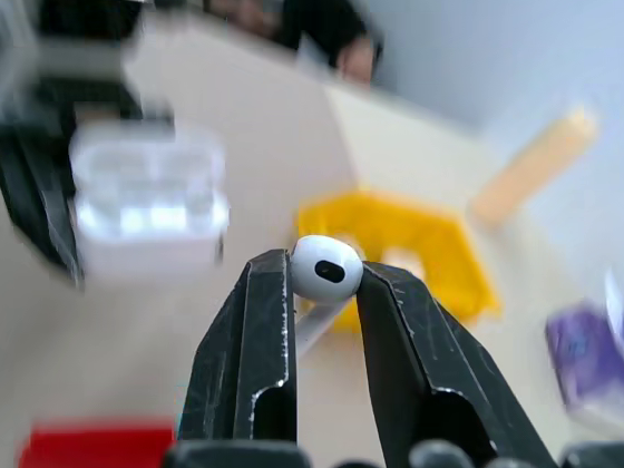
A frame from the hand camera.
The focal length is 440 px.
<question>Are the camera and the spot at pixel (x=9, y=177) separated by more than 6.1 cm? Reply YES or NO.</question>
<answer>YES</answer>
<question>Depth reading at the spot at pixel (x=172, y=165)?</question>
<answer>Roughly 13.6 cm.</answer>
<question>How far does the camera sit from the spot at pixel (x=611, y=313)?</question>
<answer>It's roughly 49.5 cm from the lens.</answer>
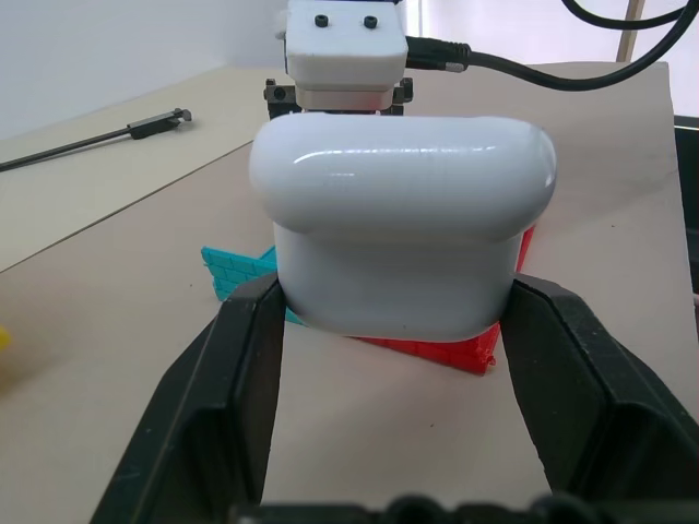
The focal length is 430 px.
<question>Are the camera and the spot at pixel (x=332, y=71) separated by more than 10 cm? Reply YES or NO.</question>
<answer>YES</answer>
<question>Depth reading at the spot at pixel (x=568, y=216)?</question>
<answer>Roughly 26.3 cm.</answer>
<question>How far does the camera sit from the spot at pixel (x=676, y=272)?</question>
<answer>It's roughly 20.7 cm from the lens.</answer>
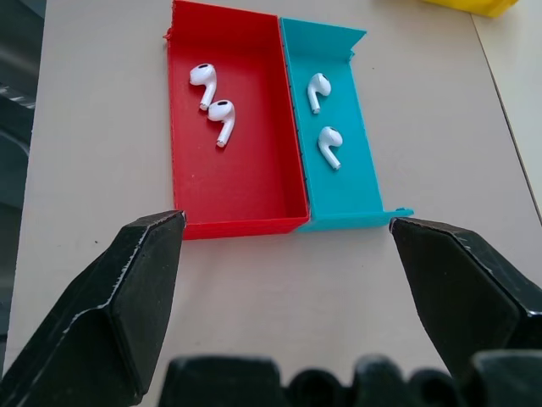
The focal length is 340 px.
<question>Are the camera and the spot at pixel (x=254, y=30) separated by more than 20 cm? Reply YES or NO.</question>
<answer>YES</answer>
<question>Depth reading at the spot at pixel (x=66, y=25)?</question>
<answer>Roughly 21.9 cm.</answer>
<question>How far does the camera sit from the spot at pixel (x=310, y=218)?</question>
<answer>It's roughly 19.4 cm from the lens.</answer>
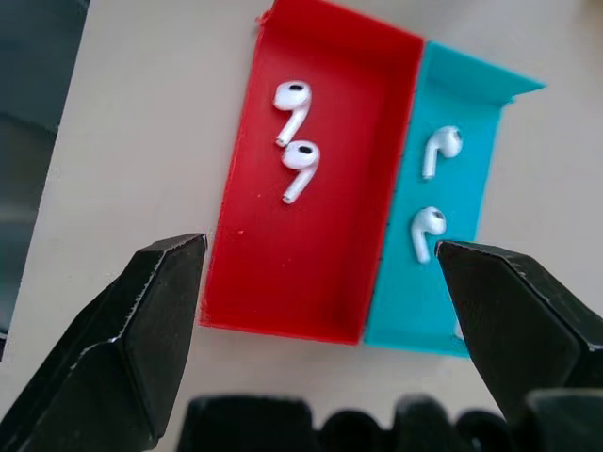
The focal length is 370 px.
<question>Are the camera and the spot at pixel (x=498, y=136) separated by more than 9.3 cm? Reply YES or NO.</question>
<answer>YES</answer>
<question>Depth reading at the spot at pixel (x=413, y=230)?</question>
<answer>Roughly 20.7 cm.</answer>
<question>How far does the camera sit from the spot at pixel (x=252, y=372)?</question>
<answer>It's roughly 18.8 cm from the lens.</answer>
